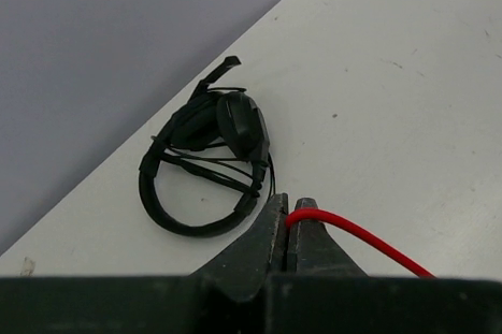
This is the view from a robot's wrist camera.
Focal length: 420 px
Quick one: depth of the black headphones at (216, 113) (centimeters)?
51.9 centimeters.
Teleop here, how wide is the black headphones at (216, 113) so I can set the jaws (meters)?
0.189 meters.
